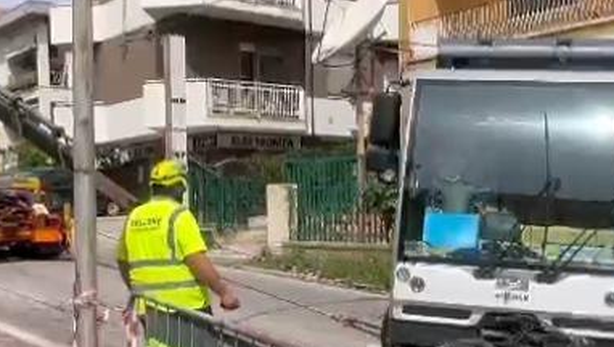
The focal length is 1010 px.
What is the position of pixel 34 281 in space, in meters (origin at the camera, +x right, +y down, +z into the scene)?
(-3.86, 1.54, 14.20)

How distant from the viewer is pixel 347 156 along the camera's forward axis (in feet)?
58.7

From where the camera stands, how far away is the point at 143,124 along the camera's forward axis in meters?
29.0

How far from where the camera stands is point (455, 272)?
6.36 meters

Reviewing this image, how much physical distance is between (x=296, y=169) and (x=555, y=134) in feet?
39.1

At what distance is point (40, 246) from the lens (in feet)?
54.5

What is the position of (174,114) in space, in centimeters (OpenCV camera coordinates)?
(-352, -154, 2696)

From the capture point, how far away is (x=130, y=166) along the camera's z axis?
31225 millimetres

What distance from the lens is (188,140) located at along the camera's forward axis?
29.2 m

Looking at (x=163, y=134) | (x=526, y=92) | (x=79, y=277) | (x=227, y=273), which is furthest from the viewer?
(x=163, y=134)

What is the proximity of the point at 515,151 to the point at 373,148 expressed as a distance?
3.19ft

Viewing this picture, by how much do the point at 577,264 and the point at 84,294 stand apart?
3.03m

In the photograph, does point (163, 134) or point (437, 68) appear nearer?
point (437, 68)

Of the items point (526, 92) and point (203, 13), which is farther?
point (203, 13)

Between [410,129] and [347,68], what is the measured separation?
2448cm

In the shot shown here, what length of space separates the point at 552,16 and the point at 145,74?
15057 millimetres

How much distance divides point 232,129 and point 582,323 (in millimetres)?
23237

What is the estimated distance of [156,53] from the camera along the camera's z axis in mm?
29055

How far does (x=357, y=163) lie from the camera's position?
17458mm

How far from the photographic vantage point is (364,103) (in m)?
20.5

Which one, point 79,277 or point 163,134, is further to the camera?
point 163,134

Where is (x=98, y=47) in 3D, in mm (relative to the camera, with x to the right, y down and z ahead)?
(-6304, -3797, 30939)

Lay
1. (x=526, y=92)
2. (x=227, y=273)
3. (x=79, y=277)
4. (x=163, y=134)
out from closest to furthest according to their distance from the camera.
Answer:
(x=79, y=277), (x=526, y=92), (x=227, y=273), (x=163, y=134)
